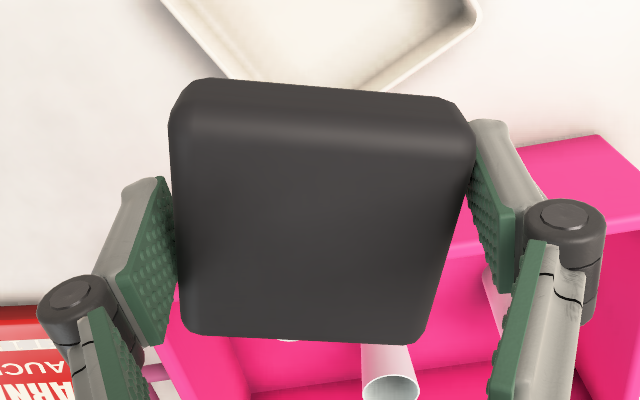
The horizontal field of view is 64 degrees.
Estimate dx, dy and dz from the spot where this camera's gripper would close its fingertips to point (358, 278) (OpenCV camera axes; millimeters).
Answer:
(12, 24, -11)

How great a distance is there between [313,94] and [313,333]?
74mm

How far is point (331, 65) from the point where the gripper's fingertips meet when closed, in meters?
0.29

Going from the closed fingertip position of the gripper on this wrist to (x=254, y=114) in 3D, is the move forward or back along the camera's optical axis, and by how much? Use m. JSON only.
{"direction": "back", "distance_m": 0.035}

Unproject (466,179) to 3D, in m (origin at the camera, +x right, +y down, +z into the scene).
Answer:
(0.038, -0.005, 0.134)

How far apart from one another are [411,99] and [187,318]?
93mm

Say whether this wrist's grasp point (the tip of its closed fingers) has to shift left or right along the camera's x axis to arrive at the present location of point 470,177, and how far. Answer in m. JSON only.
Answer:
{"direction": "right", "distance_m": 0.044}

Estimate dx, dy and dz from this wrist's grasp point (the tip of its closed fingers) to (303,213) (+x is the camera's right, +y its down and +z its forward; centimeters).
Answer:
(-0.3, 0.5, -2.3)

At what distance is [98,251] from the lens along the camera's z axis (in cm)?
53.6

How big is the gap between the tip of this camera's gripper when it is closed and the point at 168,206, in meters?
0.05

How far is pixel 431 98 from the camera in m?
0.14

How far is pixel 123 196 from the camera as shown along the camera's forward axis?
0.15 meters

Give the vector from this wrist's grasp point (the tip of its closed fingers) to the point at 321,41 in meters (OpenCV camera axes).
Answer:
(0.003, -0.128, 0.261)

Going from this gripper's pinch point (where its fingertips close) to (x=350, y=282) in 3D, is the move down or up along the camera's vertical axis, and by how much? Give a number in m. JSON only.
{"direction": "down", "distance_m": 0.026}

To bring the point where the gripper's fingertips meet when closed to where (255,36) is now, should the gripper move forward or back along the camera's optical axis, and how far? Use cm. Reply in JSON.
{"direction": "forward", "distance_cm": 25.8}

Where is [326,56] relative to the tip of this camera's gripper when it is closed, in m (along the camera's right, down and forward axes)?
(0.007, -0.117, 0.268)

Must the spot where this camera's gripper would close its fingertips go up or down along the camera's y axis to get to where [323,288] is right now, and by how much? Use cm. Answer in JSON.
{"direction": "down", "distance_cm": 2.8}

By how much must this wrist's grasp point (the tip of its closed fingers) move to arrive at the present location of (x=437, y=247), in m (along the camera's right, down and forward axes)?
(0.034, 0.015, -0.015)

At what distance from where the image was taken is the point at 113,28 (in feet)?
1.36

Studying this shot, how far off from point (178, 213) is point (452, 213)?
0.241 ft
